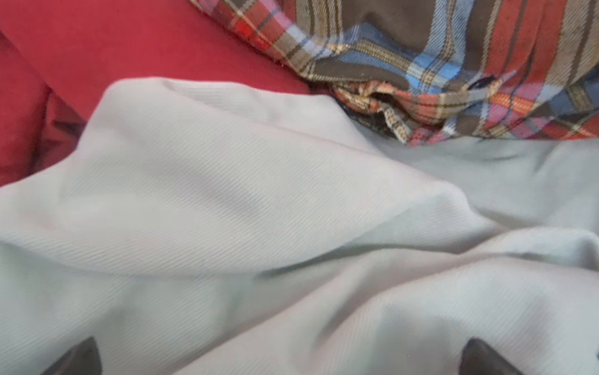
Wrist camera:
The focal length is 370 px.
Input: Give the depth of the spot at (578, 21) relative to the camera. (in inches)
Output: It's 5.6 in away.
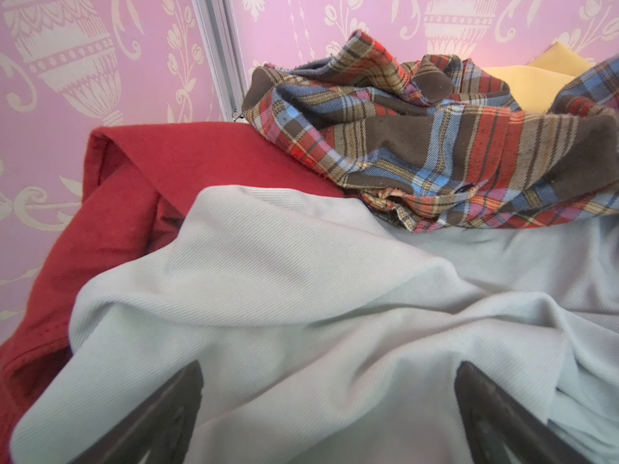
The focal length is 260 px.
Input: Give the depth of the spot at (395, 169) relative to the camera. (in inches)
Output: It's 6.3 in away.
